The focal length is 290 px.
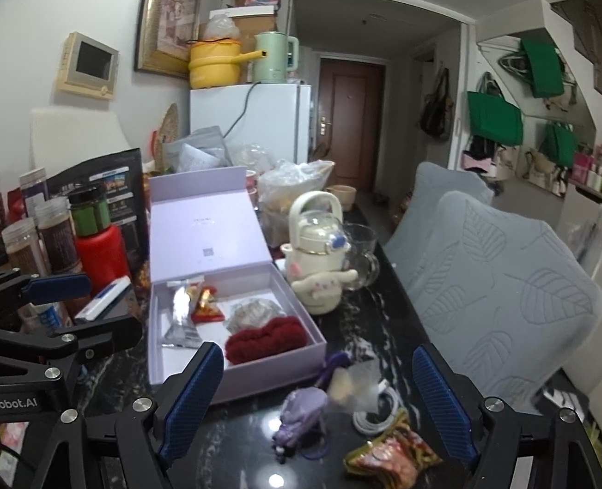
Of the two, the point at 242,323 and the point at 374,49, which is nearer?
the point at 242,323

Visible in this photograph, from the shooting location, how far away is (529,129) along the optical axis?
5.222ft

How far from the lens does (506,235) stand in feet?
1.420

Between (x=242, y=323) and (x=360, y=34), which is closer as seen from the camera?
(x=242, y=323)

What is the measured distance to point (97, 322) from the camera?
0.112 m

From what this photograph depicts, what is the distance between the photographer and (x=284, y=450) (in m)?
0.250

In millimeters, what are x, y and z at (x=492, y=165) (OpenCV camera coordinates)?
(1319, -586, 1605)

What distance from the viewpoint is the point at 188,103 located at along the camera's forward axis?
1192 millimetres

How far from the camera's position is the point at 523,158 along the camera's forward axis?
5.571ft

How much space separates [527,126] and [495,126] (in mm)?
579

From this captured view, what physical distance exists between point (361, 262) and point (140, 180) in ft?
1.531

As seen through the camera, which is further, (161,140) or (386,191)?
(386,191)

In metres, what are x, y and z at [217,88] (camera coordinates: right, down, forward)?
(-0.352, -0.649, 1.020)

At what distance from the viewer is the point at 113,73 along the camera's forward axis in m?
0.567

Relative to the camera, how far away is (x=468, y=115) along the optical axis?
5.234 feet

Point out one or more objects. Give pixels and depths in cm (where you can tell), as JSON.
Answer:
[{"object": "small purple sachet", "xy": [299, 413], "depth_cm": 25.5}, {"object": "snack packet", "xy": [391, 457], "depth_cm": 20.4}, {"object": "open lilac box", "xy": [270, 376], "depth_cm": 32.1}, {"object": "red knitted scrunchie", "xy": [265, 337], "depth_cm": 34.3}, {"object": "plush dog", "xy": [319, 287], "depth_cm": 41.6}, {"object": "white cable", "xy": [377, 415]}]

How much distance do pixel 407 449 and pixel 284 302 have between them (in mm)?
307

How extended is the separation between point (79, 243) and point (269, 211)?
16.42 inches
